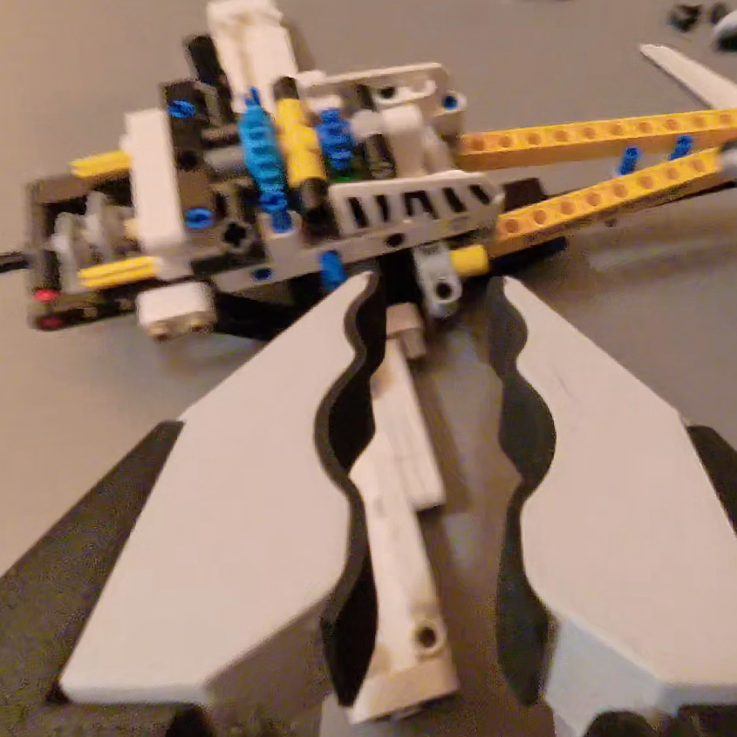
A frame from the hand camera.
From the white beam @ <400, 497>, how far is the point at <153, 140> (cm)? 10.0
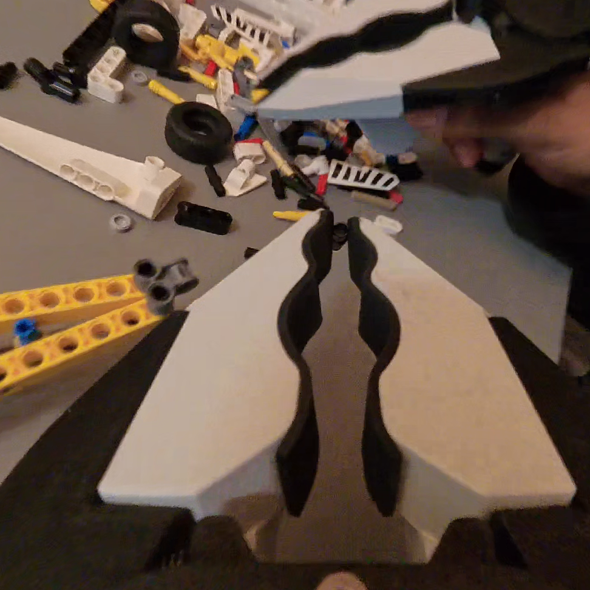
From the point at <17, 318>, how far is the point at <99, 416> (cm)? 6.9
